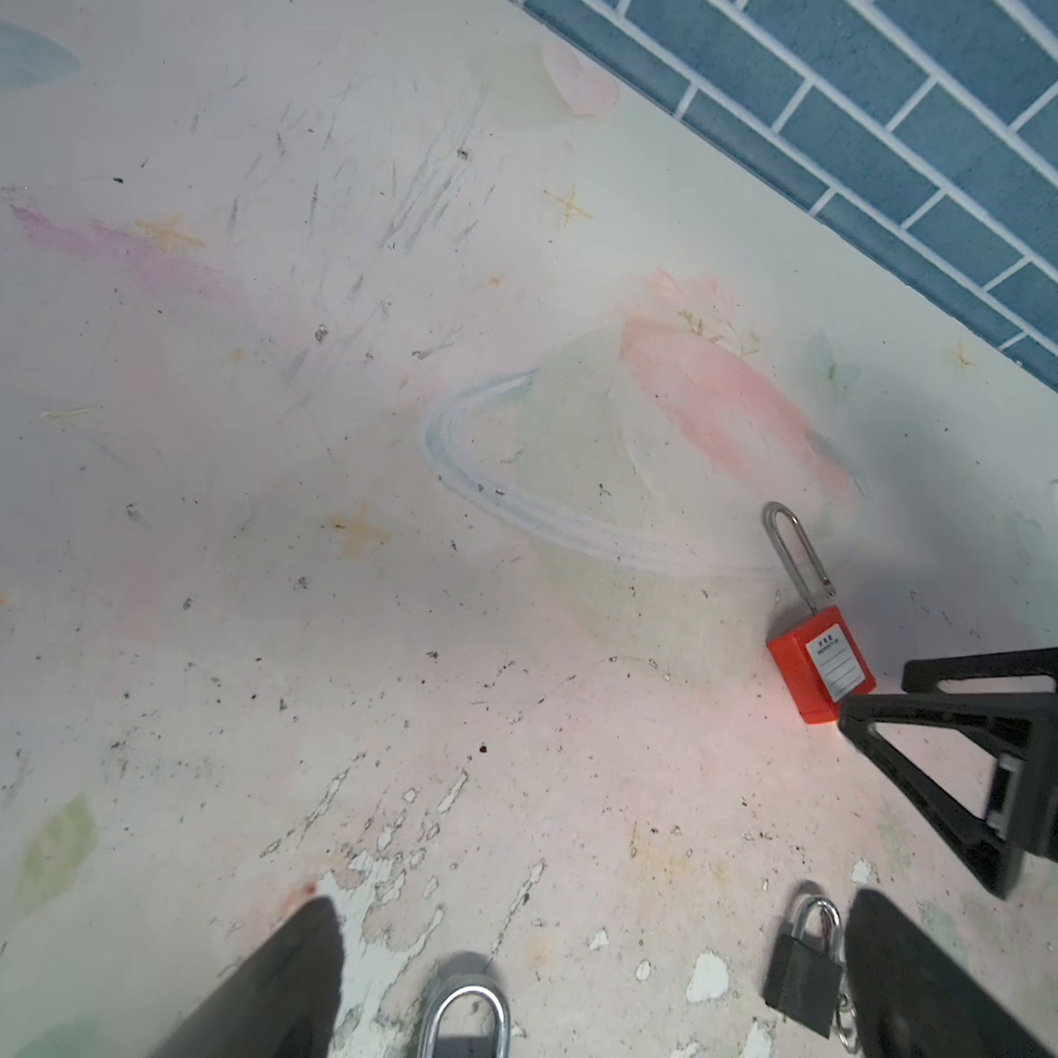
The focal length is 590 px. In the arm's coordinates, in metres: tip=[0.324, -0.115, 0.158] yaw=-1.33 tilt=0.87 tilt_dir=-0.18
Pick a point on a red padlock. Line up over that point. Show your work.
Red padlock: pixel (819, 659)
Going straight down, the gripper lands at: (406, 844)
Gap right in the picture ≈ 0.190 m
Gap up in the picture ≈ 0.074 m
Picture right, in the arm's axes = (cos(yaw), sin(yaw)) = (cos(-1.33), sin(-1.33)) = (0.238, -0.971)
Picture up, in the arm's axes = (-sin(yaw), cos(yaw)) = (0.971, 0.238)
Move = gap right × picture right + gap up × picture up = 0.190 × (0.238, -0.971) + 0.074 × (0.971, 0.238) = (0.117, -0.167) m
New position = tip + move = (0.324, -0.115) + (0.117, -0.167) = (0.441, -0.282) m
Distance to move = √(0.117² + (-0.167)²) = 0.204 m
Lined up already (within 0.02 m)? 0.204 ≥ 0.02, so no
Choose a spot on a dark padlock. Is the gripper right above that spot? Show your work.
Dark padlock: pixel (808, 972)
Going straight down, the gripper lands at: (406, 844)
Gap right in the picture ≈ 0.174 m
Gap up in the picture ≈ -0.055 m
Picture right, in the arm's axes = (cos(yaw), sin(yaw)) = (cos(-1.33), sin(-1.33)) = (0.238, -0.971)
Picture up, in the arm's axes = (-sin(yaw), cos(yaw)) = (0.971, 0.238)
Move = gap right × picture right + gap up × picture up = 0.174 × (0.238, -0.971) + (-0.055) × (0.971, 0.238) = (-0.012, -0.182) m
New position = tip + move = (0.324, -0.115) + (-0.012, -0.182) = (0.312, -0.297) m
Distance to move = √((-0.012)² + (-0.182)²) = 0.182 m
Lined up (within 0.02 m)? 0.182 ≥ 0.02, so no
